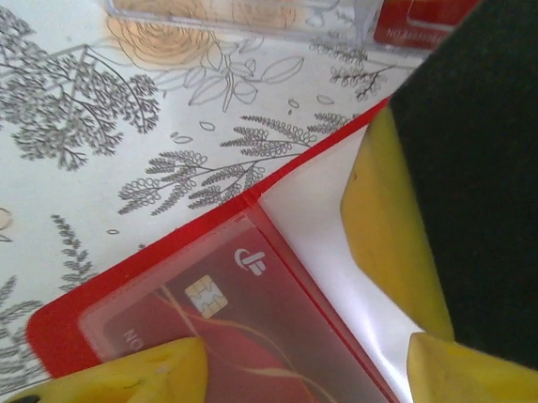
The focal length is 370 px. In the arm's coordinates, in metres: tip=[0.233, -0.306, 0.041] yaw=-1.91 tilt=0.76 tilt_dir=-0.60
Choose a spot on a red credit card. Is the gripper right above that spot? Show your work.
Red credit card: pixel (288, 383)
Going straight down, the gripper lands at: (292, 348)
Gap right in the image ~ -0.001 m
Gap up in the image ~ -0.010 m
Image right, in the arm's axes = (cos(yaw), sin(yaw)) = (cos(-1.91), sin(-1.91)) = (-0.333, -0.943)
Image up, in the arm's axes = (-sin(yaw), cos(yaw)) = (0.943, -0.333)
Move = gap right * image right + gap up * image up = -0.001 * (-0.333, -0.943) + (-0.010) * (0.943, -0.333) = (-0.009, 0.004) m
Target = tip + move = (0.233, -0.306) + (-0.009, 0.004) = (0.224, -0.302) m
Distance to move = sqrt((-0.009)**2 + 0.004**2) = 0.010 m
Lined up (within 0.02 m)? 0.010 < 0.02, so yes
